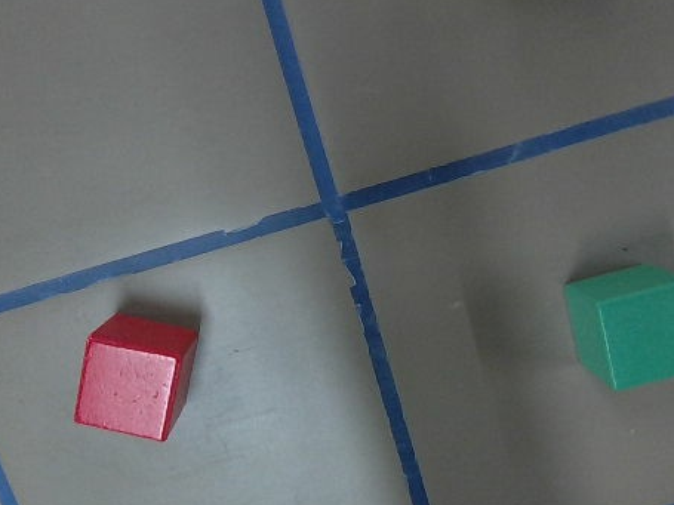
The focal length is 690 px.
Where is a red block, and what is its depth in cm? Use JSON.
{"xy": [138, 359], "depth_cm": 34.6}
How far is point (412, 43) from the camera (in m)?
0.363
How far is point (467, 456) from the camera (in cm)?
41.3
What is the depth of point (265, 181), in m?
0.378
